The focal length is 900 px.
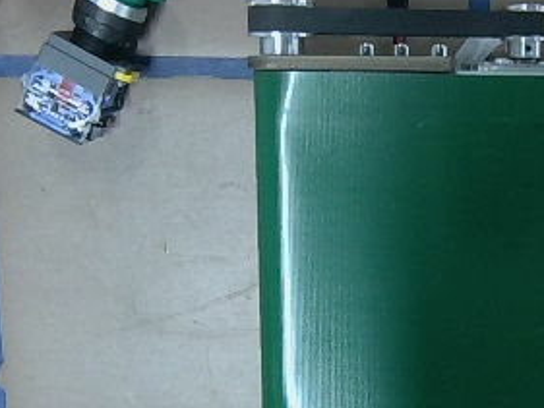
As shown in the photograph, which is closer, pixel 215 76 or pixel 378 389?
pixel 378 389

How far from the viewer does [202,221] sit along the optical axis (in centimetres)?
44.5

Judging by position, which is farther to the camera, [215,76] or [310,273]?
[215,76]

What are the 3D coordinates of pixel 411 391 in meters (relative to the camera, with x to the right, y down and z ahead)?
(0.057, 0.078, 0.366)

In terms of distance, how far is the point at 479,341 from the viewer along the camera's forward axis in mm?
360

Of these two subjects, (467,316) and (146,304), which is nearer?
(467,316)

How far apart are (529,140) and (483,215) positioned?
0.035 m

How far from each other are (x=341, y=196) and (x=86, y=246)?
15.3 cm

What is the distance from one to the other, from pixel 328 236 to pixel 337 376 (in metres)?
0.059

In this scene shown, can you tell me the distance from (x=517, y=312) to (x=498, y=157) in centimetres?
6.4

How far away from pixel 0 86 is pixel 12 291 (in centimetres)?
9.9

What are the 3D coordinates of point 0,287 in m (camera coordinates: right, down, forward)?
(-0.132, 0.042, 0.464)

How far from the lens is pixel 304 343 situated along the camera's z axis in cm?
37.0

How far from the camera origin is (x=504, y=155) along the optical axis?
0.349 meters

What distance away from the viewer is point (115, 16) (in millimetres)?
408

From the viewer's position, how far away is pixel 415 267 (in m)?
0.360

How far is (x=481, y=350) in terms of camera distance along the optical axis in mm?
361

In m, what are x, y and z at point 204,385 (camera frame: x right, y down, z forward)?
(-0.034, 0.092, 0.457)

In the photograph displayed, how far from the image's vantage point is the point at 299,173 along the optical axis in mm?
362

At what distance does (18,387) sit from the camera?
471 mm

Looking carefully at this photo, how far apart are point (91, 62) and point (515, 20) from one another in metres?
0.184
